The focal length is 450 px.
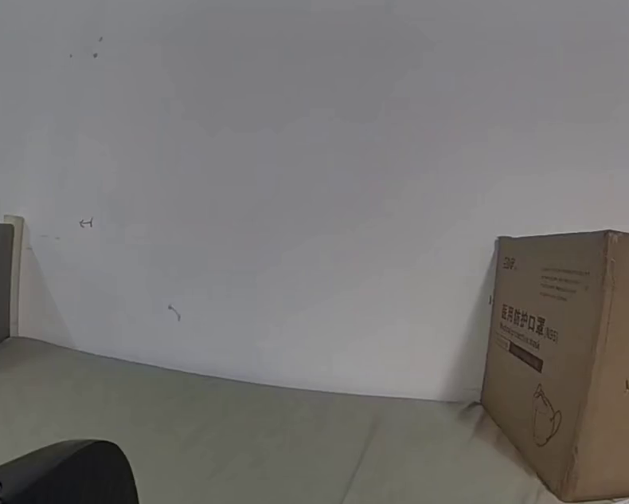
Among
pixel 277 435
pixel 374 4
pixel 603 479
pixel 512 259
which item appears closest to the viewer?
pixel 603 479

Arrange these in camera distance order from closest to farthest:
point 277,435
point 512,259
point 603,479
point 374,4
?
1. point 603,479
2. point 277,435
3. point 512,259
4. point 374,4

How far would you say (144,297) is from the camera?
51.98 inches

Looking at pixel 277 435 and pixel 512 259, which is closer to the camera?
pixel 277 435

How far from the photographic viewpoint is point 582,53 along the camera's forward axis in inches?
48.69

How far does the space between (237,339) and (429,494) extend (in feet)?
2.471

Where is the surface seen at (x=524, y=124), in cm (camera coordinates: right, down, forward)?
(64.0, -39.1, 125.3)

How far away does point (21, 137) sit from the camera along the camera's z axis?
1342 mm

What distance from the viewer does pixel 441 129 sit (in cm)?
126.8

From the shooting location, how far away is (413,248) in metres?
1.276

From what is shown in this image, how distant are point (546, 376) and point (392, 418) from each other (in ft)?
1.341

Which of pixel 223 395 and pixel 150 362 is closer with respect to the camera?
pixel 223 395

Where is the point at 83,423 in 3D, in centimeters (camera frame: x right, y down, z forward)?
(-47.4, 34.3, 81.1)

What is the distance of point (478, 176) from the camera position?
49.72 inches

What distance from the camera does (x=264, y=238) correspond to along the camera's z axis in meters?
1.299

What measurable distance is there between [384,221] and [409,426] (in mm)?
569

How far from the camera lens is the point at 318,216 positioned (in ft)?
4.232

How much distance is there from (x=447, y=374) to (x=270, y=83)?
101.4cm

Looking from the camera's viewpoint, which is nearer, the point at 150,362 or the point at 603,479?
the point at 603,479

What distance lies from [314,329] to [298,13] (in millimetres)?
963

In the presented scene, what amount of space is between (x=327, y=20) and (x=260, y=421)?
3.754 ft

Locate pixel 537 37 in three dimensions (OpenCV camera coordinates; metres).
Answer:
(0.715, -0.703, 1.245)

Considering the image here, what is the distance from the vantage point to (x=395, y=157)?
1276 millimetres
